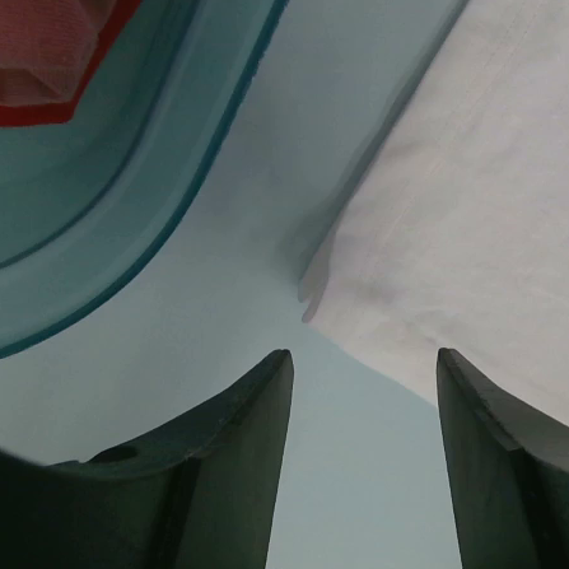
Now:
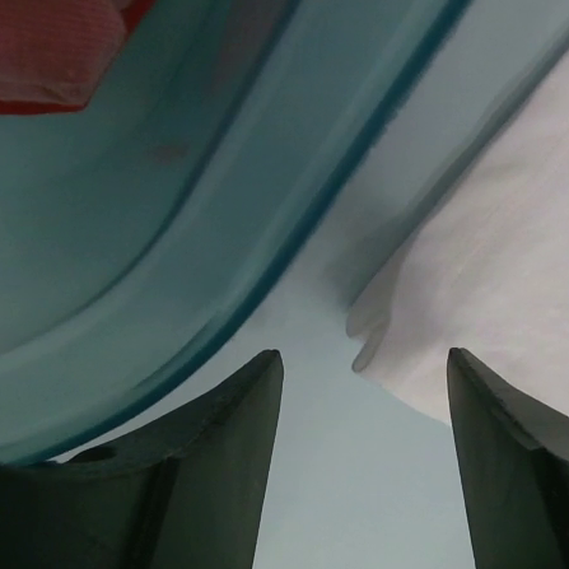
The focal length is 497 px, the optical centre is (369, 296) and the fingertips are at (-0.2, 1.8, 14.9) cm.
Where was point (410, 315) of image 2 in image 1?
[347, 276]
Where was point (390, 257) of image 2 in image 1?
[328, 231]
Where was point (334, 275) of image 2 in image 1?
[285, 251]
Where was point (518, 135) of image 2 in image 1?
[414, 120]
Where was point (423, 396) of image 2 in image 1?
[369, 352]
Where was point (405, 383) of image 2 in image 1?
[351, 338]
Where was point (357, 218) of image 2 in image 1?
[297, 199]
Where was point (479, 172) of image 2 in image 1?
[388, 152]
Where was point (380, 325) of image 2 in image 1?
[321, 285]
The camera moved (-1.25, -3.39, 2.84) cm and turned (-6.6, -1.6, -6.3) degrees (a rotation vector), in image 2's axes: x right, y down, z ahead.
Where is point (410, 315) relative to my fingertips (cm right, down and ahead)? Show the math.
Same point in image 1: (347, 276)
Lens distortion: small
With the camera's turn undone = (347, 276) rotated by (6.6, 1.6, 6.3) degrees = (366, 217)
Parallax in y = 217 - 315 = -98 px
Pixels from centre = 217 - 296 = -79 px
Depth = (focal length * move down - pixels from centre * move ahead) / parallax = (497 * (-3.39) - (-79) * 2.84) / (-98) = (-1684.83 - (-224.36)) / (-98) = -1460.47 / (-98) = 14.9 cm
Right of the camera = (x - centre x) * depth / focal length = (410 - 369) * 14.9 / 497 = 1.2 cm
Down from the camera = (y - centre y) * depth / focal length = (315 - 296) * 14.9 / 497 = 0.6 cm
Offset = (right, down, depth) - fingertips = (1.2, 0.6, 14.9) - (-0.2, 1.8, 14.9) = (1.4, -1.2, 0.0) cm
If I closed now, would that point be between the fingertips? maybe
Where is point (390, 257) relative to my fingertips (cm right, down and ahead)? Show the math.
Same point in image 1: (328, 231)
Lens distortion: small
With the camera's turn undone = (328, 231) rotated by (6.6, 1.6, 6.3) degrees = (352, 168)
Parallax in y = 168 - 257 = -89 px
Pixels from centre = 168 - 296 = -128 px
Depth = (focal length * move down - pixels from centre * move ahead) / parallax = (497 * (-3.39) - (-128) * 2.84) / (-89) = (-1684.83 - (-363.52)) / (-89) = -1321.31 / (-89) = 14.8 cm
Right of the camera = (x - centre x) * depth / focal length = (390 - 369) * 14.8 / 497 = 0.6 cm
Down from the camera = (y - centre y) * depth / focal length = (257 - 296) * 14.8 / 497 = -1.2 cm
Offset = (right, down, depth) - fingertips = (0.6, -1.2, 14.8) - (-0.2, 1.8, 14.9) = (0.8, -3.0, -0.1) cm
If I closed now, would that point be between the fingertips? no
